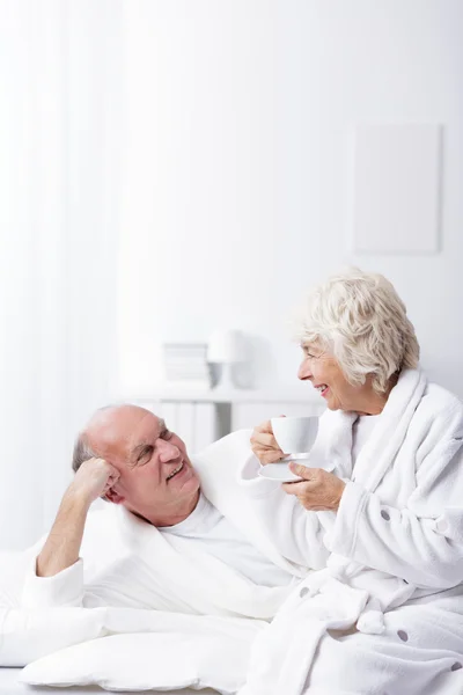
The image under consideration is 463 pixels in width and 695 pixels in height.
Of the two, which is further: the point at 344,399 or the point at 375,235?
the point at 375,235

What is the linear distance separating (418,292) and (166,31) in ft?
5.59

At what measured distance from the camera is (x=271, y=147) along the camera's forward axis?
425 centimetres

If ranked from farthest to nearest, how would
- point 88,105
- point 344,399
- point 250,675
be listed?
1. point 88,105
2. point 344,399
3. point 250,675

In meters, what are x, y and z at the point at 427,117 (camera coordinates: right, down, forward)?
(0.91, -1.06, 4.19)

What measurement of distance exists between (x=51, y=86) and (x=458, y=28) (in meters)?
1.88

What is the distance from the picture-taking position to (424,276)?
420cm

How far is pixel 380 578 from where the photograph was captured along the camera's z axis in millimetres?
1981

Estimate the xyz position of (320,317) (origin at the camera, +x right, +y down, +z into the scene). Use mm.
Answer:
(204, -68, 2098)

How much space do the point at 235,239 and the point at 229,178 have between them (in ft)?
0.93

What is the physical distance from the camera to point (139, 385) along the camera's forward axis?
4.06m

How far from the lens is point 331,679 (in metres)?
1.74

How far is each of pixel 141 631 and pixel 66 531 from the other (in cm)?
29

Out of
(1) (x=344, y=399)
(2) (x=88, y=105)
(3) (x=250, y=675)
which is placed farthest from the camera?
(2) (x=88, y=105)

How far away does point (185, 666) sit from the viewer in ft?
6.08

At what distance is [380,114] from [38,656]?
302cm

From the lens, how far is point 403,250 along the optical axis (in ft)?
13.7

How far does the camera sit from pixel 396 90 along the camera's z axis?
4195mm

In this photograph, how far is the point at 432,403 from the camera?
2.01m

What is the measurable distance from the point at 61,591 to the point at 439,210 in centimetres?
276

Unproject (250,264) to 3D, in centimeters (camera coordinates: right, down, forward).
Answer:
(9, -39, 427)

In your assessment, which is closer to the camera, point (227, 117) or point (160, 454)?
point (160, 454)
